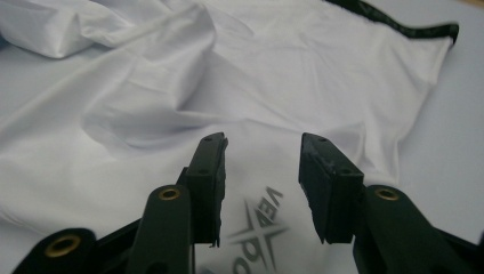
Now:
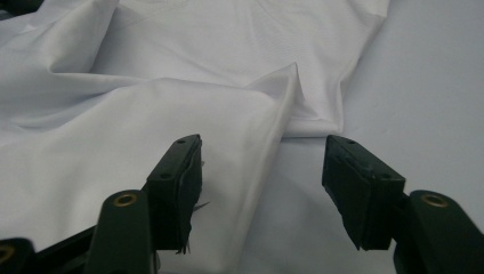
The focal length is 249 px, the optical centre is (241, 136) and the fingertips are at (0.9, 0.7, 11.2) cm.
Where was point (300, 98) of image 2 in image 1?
[364, 152]
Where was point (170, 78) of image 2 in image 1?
[251, 119]
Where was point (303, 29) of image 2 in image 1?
[361, 87]
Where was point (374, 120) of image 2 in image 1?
[426, 178]
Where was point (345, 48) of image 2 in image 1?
[400, 110]
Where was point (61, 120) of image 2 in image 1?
[163, 144]
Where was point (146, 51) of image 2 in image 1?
[227, 92]
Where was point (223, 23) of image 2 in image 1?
[291, 73]
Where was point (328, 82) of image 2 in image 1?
[384, 139]
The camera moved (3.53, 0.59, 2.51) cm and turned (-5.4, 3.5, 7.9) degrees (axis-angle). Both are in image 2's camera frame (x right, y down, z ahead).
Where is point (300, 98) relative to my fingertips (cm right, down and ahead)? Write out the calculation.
In image 1: (364, 152)
Lens distortion: small
Without the rotation = (364, 152) rotated by (5.4, -3.5, -7.9) degrees = (345, 113)
Disparity in x = 345 − 300 = 45 px
Pixels from centre = 345 − 241 = 104 px
Depth = (focal length × move right − pixels from centre × move ahead) / disparity = (249 × 3.53 − 104 × 2.51) / 45 = (878.97 − 261.04) / 45 = 617.93 / 45 = 13.7 cm
Right of the camera = (x − centre x) × depth / focal length = (300 − 241) × 13.7 / 249 = 3.2 cm
Down from the camera = (y − centre y) × depth / focal length = (98 − 136) × 13.7 / 249 = -2.1 cm
Offset = (right, down, depth) − fingertips = (3.2, -2.1, 13.7) − (0.9, 0.7, 11.2) = (2.3, -2.8, 2.5) cm
If I closed now, would that point be between the fingertips? no
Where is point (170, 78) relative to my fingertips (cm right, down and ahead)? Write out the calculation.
In image 1: (251, 119)
Lens distortion: small
Without the rotation = (251, 119) rotated by (5.4, -3.5, -7.9) degrees = (232, 95)
Disparity in x = 232 − 170 = 62 px
Pixels from centre = 232 − 241 = -9 px
Depth = (focal length × move right − pixels from centre × move ahead) / disparity = (249 × 3.53 − (-9) × 2.51) / 62 = (878.97 − (-22.59)) / 62 = 901.56 / 62 = 14.5 cm
Right of the camera = (x − centre x) × depth / focal length = (170 − 241) × 14.5 / 249 = -4.1 cm
Down from the camera = (y − centre y) × depth / focal length = (78 − 136) × 14.5 / 249 = -3.4 cm
Offset = (right, down, depth) − fingertips = (-4.1, -3.4, 14.5) − (0.9, 0.7, 11.2) = (-5.0, -4.1, 3.3) cm
If I closed now, would that point be between the fingertips? no
